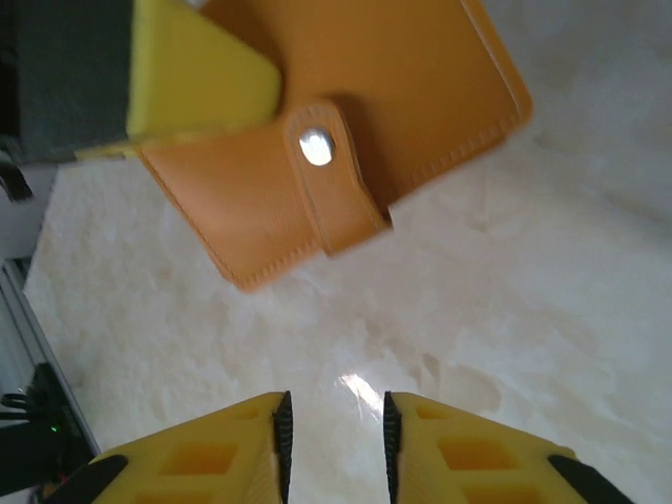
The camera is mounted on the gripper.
> For this image, determine the depth of the surface at (45,42). [mm]
97
> Estimate the camera's range to the surface at (353,258). [mm]
232
> what depth is the surface at (667,334) at
[mm]
148
> Report the depth value at the surface at (621,46). [mm]
162
